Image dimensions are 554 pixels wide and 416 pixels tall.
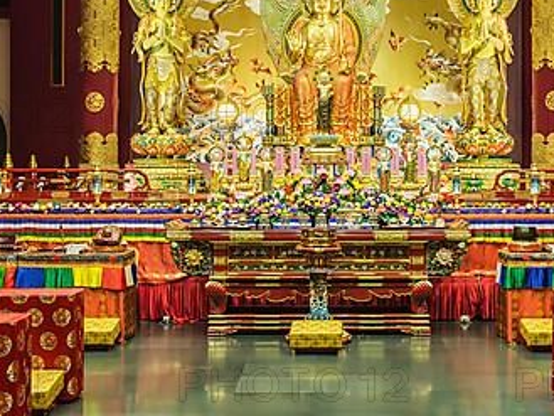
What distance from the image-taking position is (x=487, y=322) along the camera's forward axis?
26.8 feet

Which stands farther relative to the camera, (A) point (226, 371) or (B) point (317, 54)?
(B) point (317, 54)

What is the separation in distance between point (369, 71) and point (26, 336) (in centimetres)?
882

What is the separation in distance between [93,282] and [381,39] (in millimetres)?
6716

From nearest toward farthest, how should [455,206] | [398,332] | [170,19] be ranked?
[398,332] → [455,206] → [170,19]

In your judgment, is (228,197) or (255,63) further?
(255,63)

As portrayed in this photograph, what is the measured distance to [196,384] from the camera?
5.85 meters

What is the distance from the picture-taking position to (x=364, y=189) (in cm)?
831

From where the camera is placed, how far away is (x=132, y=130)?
13.5 m

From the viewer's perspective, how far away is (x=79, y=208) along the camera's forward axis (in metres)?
9.10

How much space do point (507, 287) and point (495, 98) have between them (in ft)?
15.0

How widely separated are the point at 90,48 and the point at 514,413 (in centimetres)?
782

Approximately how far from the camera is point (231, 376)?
6.07 meters

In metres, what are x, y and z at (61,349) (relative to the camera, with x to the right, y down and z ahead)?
(-0.96, 0.63, 5.40)

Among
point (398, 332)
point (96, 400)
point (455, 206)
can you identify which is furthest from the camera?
point (455, 206)

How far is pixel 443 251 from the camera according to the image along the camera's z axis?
24.7 ft

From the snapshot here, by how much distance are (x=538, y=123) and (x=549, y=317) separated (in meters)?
5.05

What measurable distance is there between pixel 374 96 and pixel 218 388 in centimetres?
643

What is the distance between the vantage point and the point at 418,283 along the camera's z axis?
7.46 metres

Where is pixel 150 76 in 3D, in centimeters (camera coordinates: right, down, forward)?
(-123, -128, 1162)

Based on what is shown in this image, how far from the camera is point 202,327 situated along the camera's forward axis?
313 inches

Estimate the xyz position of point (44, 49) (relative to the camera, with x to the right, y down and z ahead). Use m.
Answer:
(-2.51, -1.71, 12.94)
